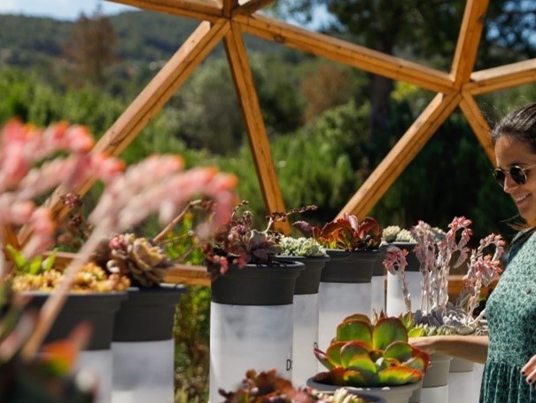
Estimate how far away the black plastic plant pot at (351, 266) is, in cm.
356.1
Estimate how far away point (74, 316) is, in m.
1.687
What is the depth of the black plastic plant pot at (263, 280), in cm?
258.8
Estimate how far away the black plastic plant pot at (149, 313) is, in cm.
191.4
